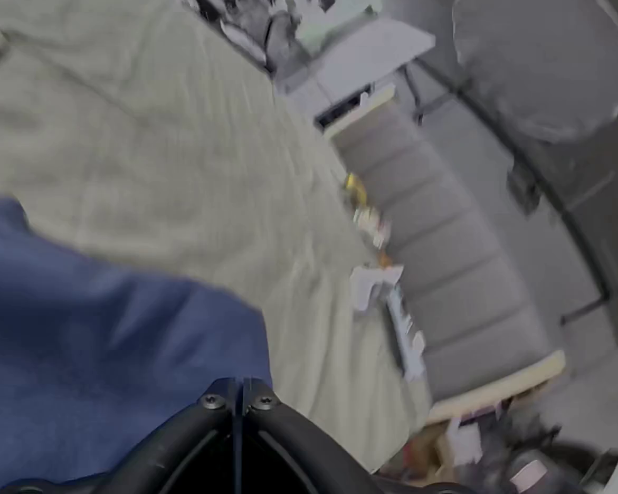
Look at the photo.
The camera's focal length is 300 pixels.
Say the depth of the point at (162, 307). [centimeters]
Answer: roughly 14.9 centimeters
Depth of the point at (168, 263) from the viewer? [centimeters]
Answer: roughly 18.5 centimeters
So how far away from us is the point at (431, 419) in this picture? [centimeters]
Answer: roughly 67.7 centimeters
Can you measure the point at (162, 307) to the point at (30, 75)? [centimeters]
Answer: roughly 20.0 centimeters
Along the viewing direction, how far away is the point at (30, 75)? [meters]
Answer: roughly 0.127 meters
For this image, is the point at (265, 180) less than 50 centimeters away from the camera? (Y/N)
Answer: Y
